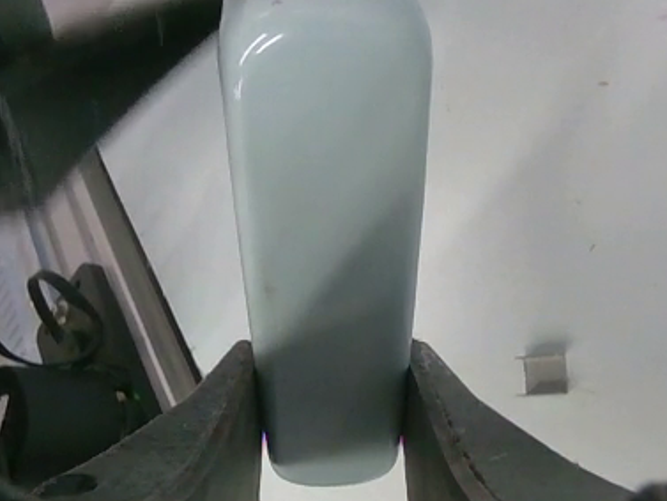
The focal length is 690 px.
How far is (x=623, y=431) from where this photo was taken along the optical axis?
209 mm

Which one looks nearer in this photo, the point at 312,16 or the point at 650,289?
the point at 312,16

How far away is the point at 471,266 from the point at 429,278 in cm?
1.8

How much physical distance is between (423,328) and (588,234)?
70 mm

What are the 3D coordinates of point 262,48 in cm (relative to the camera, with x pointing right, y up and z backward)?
(-1.0, 2.8, -9.4)

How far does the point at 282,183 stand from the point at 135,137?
0.338 metres

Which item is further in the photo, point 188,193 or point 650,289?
point 188,193

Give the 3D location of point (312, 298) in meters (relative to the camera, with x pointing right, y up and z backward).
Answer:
(-0.004, -0.008, -0.117)

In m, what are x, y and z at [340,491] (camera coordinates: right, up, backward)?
(0.002, -0.096, -0.275)

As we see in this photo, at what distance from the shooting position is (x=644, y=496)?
0.129 feet

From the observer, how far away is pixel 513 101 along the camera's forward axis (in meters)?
0.254

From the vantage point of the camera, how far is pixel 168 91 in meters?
0.403

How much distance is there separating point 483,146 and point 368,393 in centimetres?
15.5

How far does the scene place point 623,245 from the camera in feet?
0.720

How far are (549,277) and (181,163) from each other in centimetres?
22.4

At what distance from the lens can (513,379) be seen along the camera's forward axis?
0.771ft

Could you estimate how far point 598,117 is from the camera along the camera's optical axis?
0.232 metres

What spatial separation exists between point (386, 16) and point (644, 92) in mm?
159

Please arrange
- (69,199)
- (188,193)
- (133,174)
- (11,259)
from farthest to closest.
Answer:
(11,259) → (69,199) → (133,174) → (188,193)

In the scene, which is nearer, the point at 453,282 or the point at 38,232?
the point at 453,282

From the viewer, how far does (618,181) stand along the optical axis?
0.736 ft

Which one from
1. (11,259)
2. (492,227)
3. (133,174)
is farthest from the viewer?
(11,259)

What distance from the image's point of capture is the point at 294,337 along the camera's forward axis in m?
0.120
